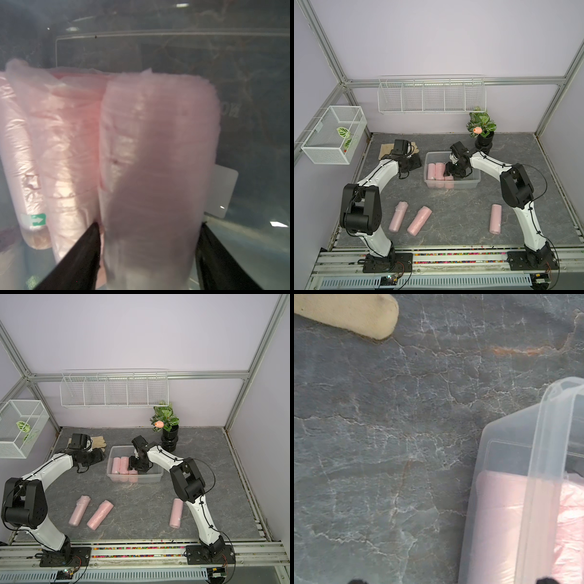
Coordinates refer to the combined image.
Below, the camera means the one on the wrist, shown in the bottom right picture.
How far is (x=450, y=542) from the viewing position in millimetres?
203

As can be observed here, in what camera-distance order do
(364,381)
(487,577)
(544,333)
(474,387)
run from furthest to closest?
(544,333)
(474,387)
(364,381)
(487,577)

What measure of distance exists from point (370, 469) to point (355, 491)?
0.016m

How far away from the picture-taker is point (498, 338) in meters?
0.225

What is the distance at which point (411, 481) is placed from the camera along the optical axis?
0.636 ft

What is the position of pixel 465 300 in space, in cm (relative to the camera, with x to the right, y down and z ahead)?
(2.1, -10.1, 21.5)

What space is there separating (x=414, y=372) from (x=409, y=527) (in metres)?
0.102

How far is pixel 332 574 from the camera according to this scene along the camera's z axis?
0.174 meters

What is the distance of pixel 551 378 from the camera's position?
0.797 feet

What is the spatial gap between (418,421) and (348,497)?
0.067 metres

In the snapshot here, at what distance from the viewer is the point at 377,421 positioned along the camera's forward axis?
7.38 inches

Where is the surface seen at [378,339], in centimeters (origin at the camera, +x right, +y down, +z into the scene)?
(-4.0, -6.3, 18.7)

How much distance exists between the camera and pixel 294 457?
16.9cm

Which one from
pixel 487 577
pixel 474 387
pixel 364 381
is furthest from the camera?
pixel 474 387

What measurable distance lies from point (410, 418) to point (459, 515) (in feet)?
0.251

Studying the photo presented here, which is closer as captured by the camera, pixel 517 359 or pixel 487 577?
pixel 487 577

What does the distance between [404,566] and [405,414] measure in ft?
0.321

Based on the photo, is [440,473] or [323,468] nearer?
[323,468]

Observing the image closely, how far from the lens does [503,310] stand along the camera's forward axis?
228 mm

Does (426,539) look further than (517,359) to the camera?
No

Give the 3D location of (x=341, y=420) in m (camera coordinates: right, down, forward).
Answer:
(-0.062, -0.011, 0.179)

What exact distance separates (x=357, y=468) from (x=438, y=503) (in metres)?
0.061

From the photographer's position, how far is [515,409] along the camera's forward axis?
23.0 cm
